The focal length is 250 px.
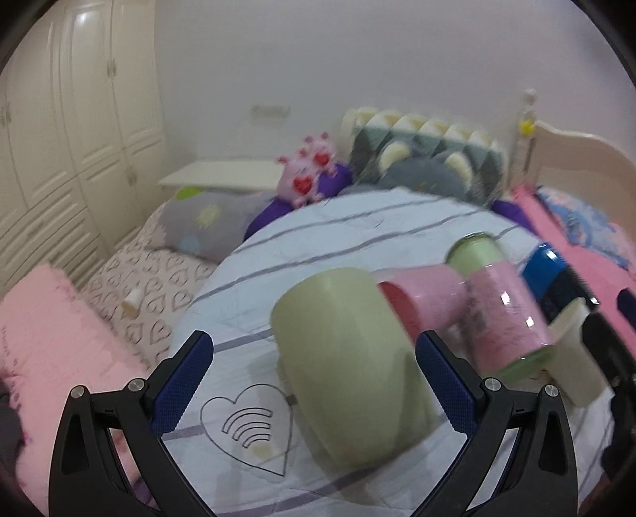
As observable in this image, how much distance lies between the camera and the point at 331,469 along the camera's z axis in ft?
0.36

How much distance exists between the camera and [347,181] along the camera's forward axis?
2.898 feet

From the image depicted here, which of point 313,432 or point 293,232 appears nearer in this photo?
point 313,432

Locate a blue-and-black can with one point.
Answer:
(549, 274)

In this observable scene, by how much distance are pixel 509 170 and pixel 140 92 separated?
2256 mm

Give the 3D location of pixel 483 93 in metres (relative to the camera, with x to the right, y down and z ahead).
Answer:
(0.752, -0.739, 0.684)

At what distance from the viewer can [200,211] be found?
94.2 cm

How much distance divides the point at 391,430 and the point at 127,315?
0.95m

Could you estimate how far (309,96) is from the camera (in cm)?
101.5

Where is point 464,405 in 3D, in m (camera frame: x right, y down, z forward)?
(0.051, 0.048, 0.060)

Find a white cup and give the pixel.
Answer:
(576, 358)

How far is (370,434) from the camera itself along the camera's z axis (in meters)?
0.09

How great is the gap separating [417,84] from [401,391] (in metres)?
1.17

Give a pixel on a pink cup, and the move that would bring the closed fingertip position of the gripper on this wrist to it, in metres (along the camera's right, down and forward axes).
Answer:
(425, 298), offset (0.075, -0.010, 0.020)

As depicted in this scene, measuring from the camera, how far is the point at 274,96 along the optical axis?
106.9 centimetres

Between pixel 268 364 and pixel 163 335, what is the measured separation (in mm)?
673

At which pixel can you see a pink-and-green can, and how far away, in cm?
(505,310), 13.1 cm

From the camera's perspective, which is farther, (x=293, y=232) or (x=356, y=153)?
(x=356, y=153)

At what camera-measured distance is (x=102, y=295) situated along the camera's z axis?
29.91 inches

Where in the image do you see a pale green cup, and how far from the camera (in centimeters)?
[349, 366], 10.5 centimeters

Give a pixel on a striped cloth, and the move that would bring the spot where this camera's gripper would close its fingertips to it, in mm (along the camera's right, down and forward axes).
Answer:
(357,234), offset (55, -67, 164)

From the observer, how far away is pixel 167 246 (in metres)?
0.97

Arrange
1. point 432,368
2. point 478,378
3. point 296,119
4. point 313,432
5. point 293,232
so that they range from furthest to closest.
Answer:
point 296,119, point 293,232, point 313,432, point 432,368, point 478,378
